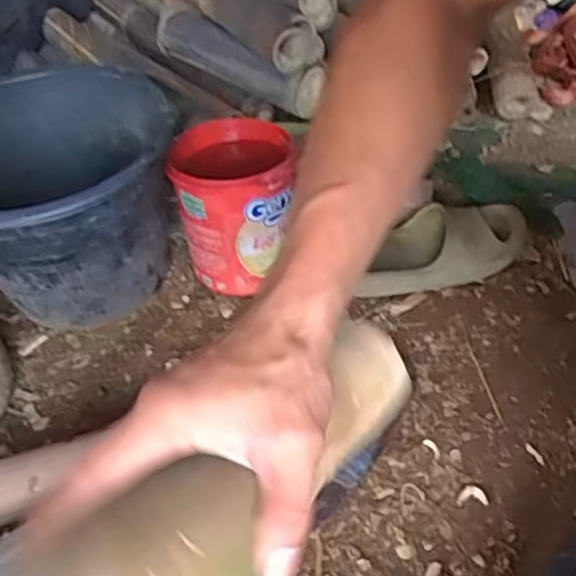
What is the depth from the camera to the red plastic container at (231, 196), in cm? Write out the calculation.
Edges: (231, 117), (231, 296)
True size parallel to the image plane ~ 21.2 cm
Size in the image = 296 - 117 = 179 px
Focal length ~ 650 px
Depth = focal length * true size / size in the image = 650 * 21.2 / 179 = 77.0 cm
